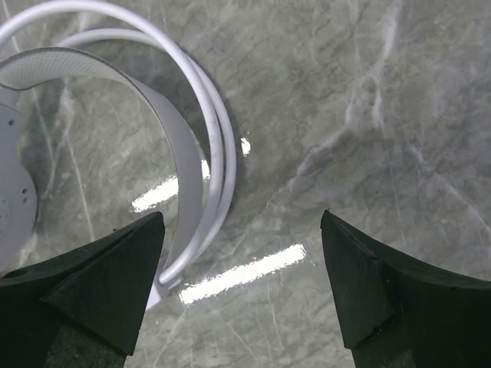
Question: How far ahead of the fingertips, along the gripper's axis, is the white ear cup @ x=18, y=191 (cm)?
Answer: about 5.6 cm

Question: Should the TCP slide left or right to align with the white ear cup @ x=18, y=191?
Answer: left

